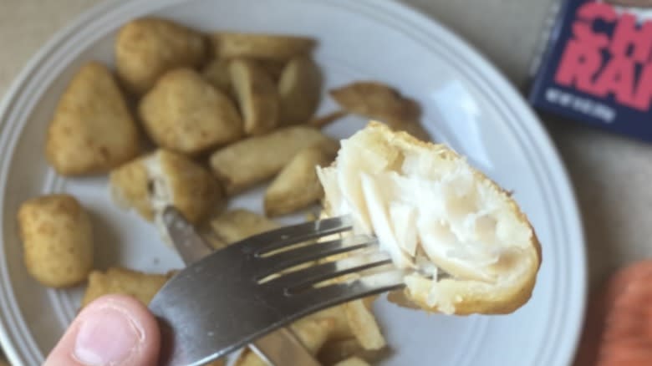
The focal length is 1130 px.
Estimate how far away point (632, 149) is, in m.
0.515
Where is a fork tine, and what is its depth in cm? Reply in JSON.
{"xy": [329, 270], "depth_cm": 33.8}
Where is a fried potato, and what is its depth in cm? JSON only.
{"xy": [262, 156], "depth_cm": 47.2}
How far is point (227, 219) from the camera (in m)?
0.462
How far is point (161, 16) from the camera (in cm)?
50.7
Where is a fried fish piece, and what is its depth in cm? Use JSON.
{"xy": [91, 125], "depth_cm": 46.7}
